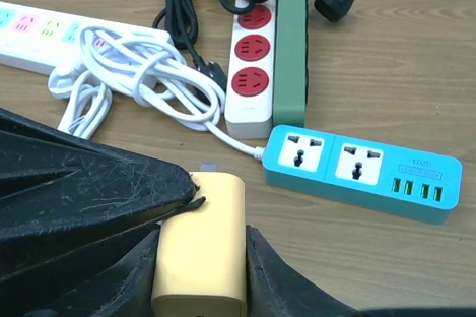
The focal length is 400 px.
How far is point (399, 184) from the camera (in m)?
0.324
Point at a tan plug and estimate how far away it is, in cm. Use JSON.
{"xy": [199, 284], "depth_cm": 11.2}
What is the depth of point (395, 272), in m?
0.321
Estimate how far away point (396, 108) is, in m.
0.389
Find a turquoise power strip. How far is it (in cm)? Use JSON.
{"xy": [409, 183], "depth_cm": 32.4}
